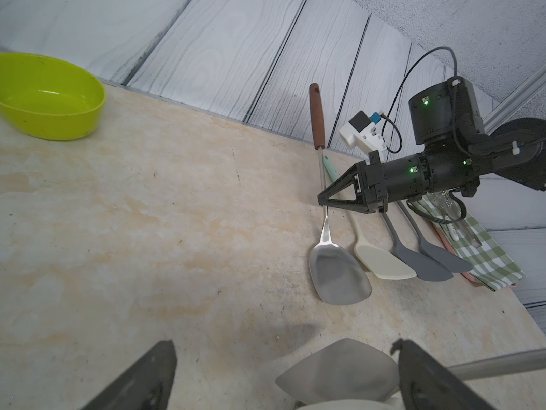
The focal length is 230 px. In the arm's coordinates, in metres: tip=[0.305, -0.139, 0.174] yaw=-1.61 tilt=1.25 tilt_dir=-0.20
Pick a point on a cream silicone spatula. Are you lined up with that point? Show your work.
Cream silicone spatula: pixel (382, 262)
Spot straight below the gripper: (201, 397)
Gap right in the image ≈ 0.249 m
Gap up in the image ≈ 0.175 m
Image right, in the arm's axes = (cos(yaw), sin(yaw)) = (cos(-1.61), sin(-1.61)) = (-0.039, -0.999)
Image up, in the arm's axes = (-sin(yaw), cos(yaw)) = (0.999, -0.039)
Move = gap right × image right + gap up × image up = 0.249 × (-0.039, -0.999) + 0.175 × (0.999, -0.039) = (0.165, -0.256) m
New position = tip + move = (0.305, -0.139) + (0.165, -0.256) = (0.470, -0.395) m
Length of the move = √(0.165² + (-0.256)²) = 0.305 m
Lined up (within 0.02 m)? 0.305 ≥ 0.02, so no
